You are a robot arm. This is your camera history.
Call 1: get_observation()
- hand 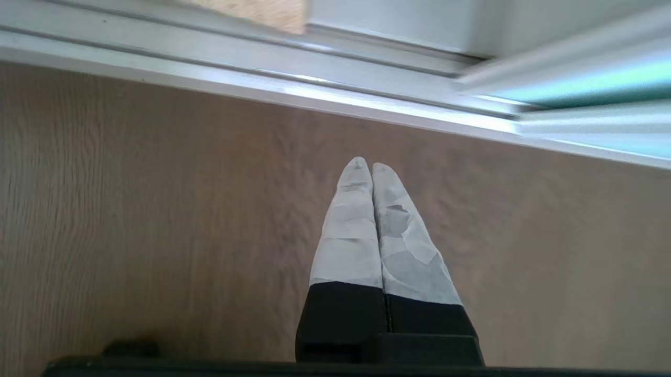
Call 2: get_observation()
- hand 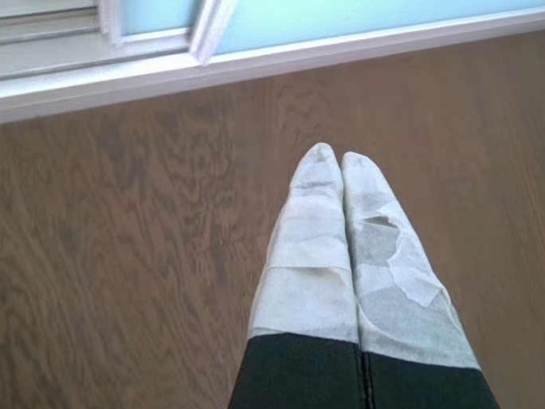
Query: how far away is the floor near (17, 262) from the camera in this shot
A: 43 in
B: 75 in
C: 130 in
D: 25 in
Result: D
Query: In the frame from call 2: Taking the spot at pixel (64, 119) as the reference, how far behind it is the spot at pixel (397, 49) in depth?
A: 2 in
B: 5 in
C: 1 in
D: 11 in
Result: B
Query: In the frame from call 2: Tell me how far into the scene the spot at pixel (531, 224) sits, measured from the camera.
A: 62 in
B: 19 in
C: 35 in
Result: C
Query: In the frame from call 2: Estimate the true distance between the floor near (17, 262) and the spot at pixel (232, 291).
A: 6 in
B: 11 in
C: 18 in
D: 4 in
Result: B
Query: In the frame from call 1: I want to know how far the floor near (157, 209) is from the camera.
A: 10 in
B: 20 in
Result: B
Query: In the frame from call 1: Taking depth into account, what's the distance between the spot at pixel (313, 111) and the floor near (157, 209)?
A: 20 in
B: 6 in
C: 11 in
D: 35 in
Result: C
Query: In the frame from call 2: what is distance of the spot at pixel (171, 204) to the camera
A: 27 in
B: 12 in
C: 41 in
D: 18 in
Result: A
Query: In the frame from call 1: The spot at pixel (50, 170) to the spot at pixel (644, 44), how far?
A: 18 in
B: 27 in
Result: B
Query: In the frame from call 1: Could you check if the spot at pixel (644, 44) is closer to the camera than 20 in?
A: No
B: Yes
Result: B
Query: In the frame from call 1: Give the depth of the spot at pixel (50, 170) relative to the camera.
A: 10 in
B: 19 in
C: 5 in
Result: B
